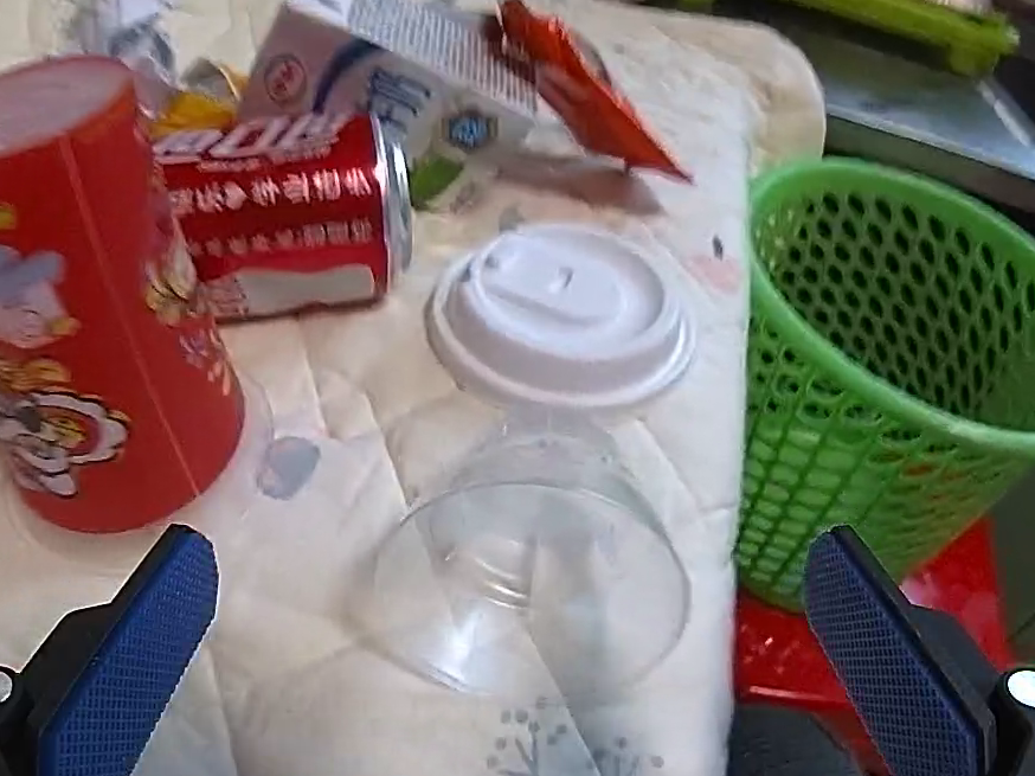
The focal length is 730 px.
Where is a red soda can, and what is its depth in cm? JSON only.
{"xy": [290, 211], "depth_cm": 21.3}
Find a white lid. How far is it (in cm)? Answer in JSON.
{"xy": [573, 318], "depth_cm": 23.7}
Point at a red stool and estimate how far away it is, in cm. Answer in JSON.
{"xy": [784, 666], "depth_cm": 44.5}
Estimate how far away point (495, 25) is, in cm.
31.7
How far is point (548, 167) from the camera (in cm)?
34.7
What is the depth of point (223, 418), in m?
0.185
